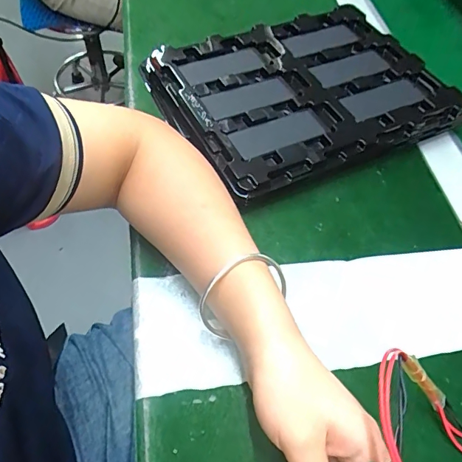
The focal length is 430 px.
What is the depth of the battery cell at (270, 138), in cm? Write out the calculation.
Edges: (235, 149), (318, 121)
Physical size ≈ 8.5 cm
Size in the image = sqrt((318 - 235)^2 + (149 - 121)^2) = 88 px
Distance from the camera = focal length * physical size / size in the image = 430 * 8.5 / 88 = 41.5 cm
